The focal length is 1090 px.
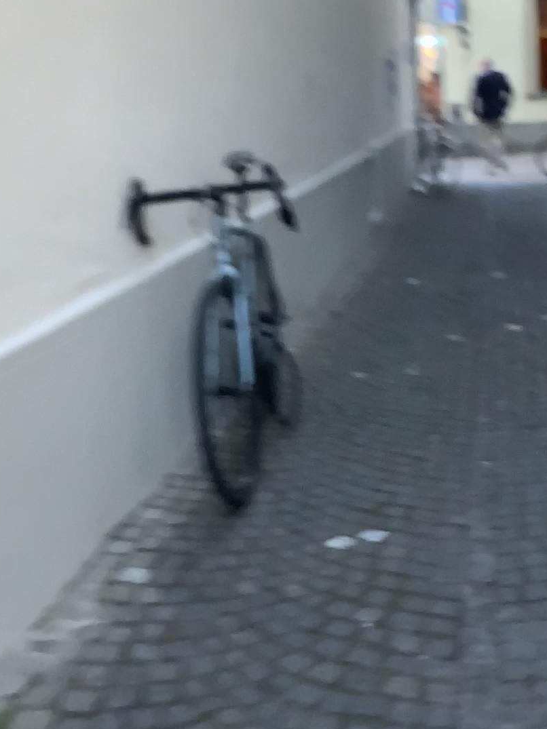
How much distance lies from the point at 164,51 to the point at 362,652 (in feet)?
7.25

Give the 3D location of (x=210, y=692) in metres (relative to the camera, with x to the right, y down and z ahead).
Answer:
(-0.13, 0.69, 2.40)

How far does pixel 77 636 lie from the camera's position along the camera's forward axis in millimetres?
2619

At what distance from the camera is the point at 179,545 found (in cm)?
312

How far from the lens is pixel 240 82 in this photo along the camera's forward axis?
480 cm

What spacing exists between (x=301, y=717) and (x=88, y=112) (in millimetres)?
1748

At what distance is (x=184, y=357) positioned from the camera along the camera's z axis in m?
3.77

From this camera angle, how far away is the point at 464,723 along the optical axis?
7.44 feet

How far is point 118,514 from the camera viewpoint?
3.26 meters

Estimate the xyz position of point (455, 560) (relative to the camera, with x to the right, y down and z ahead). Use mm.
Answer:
(489, 524, 2997)

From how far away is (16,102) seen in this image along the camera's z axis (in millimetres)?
2647

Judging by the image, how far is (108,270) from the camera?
3.28 meters

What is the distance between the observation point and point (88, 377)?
120 inches

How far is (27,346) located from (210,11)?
2199mm

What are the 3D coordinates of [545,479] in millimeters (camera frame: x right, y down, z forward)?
(872, 365, 3514)
